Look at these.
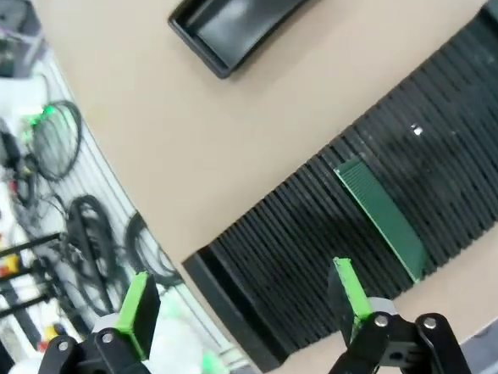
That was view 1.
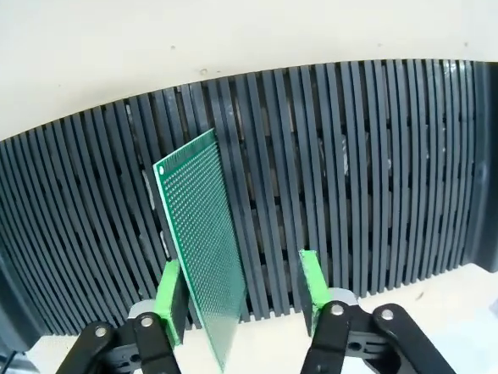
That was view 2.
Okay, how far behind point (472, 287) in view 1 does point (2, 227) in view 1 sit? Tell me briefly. Approximately 22.7 inches.
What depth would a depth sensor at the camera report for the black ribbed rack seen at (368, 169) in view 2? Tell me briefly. 7.6 inches from the camera.
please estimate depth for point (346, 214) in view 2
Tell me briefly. Its depth is about 8.0 inches.
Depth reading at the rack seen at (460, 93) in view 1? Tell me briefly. The depth is 9.7 inches.
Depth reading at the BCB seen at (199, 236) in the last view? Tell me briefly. Its depth is about 5.6 inches.
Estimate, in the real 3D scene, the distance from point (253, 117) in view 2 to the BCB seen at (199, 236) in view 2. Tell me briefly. ~3.0 inches
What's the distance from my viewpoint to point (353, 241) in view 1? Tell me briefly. I'd estimate 12.1 inches.
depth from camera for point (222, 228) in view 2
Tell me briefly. Close to 7.0 inches.
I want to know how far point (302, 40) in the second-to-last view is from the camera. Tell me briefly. Maybe 12.9 inches.
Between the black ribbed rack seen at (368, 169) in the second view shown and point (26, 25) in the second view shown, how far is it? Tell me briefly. Best guess: 10.6 inches.
